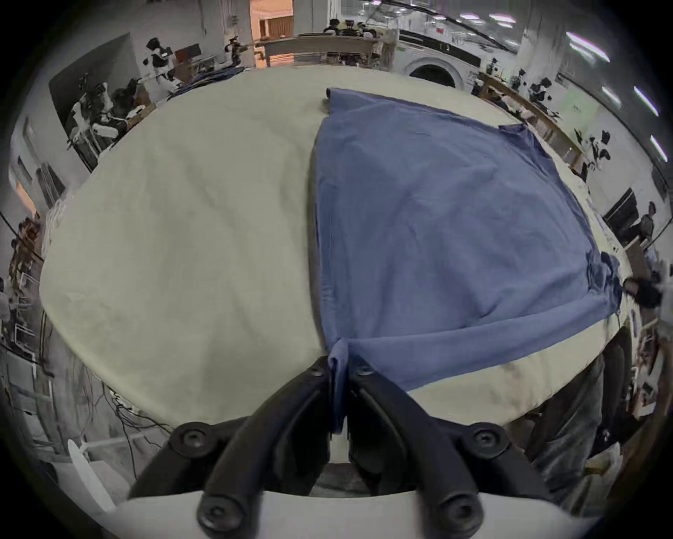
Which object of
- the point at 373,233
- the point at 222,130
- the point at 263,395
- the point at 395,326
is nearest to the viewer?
the point at 263,395

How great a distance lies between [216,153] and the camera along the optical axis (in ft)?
0.612

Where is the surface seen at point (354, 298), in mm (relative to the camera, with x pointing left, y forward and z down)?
(-14, 156, 22)

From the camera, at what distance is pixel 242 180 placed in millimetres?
165

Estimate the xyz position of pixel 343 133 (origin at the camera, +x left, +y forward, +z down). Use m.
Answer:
(-0.008, 0.197, -0.158)

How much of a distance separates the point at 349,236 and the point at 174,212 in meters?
0.173

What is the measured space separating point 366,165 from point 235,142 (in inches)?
6.51

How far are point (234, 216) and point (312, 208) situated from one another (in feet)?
0.216

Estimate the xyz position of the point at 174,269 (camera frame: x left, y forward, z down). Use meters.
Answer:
(0.128, 0.124, -0.001)

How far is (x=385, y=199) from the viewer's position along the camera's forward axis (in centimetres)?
18.9

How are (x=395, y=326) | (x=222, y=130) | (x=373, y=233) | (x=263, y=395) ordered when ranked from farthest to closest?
(x=222, y=130) > (x=373, y=233) > (x=395, y=326) > (x=263, y=395)

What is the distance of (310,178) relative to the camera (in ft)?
0.566

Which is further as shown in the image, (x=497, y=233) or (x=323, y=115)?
(x=323, y=115)

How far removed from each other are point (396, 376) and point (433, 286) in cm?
8.4

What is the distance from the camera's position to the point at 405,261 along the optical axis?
171mm

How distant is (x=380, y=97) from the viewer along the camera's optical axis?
262mm

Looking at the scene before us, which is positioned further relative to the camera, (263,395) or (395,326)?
(395,326)

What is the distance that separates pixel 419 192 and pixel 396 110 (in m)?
0.185

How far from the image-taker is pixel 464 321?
15.9 cm

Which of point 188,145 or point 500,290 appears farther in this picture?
point 188,145

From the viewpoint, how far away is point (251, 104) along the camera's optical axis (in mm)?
262

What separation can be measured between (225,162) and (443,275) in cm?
25.4

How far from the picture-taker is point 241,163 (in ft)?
0.580
